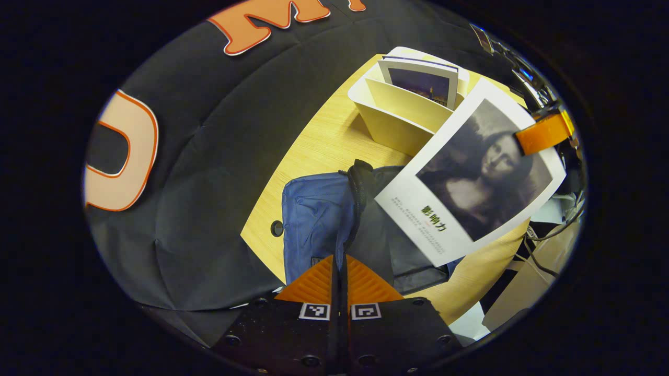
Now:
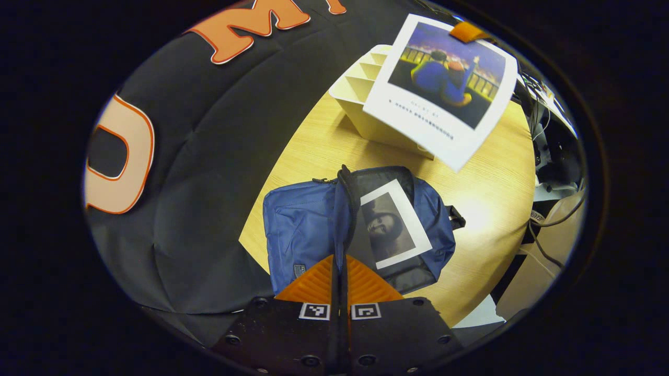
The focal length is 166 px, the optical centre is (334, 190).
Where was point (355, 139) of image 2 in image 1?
[366, 142]
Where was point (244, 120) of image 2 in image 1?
[254, 115]
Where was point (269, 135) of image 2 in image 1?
[279, 131]
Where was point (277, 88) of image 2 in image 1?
[290, 83]
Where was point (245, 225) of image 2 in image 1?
[248, 221]
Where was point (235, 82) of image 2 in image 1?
[247, 75]
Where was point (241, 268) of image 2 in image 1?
[242, 263]
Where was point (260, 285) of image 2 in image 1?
[261, 281]
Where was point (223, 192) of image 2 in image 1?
[228, 189]
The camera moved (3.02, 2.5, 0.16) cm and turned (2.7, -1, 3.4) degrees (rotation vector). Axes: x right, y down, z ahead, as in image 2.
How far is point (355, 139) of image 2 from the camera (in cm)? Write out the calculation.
Match in image 1: (366, 142)
Lens distortion: too large to triangulate
Estimated depth ≈ 45.3 cm
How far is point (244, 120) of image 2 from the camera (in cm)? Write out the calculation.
Match in image 1: (254, 115)
Lens distortion: too large to triangulate
Estimated depth ≈ 35.5 cm
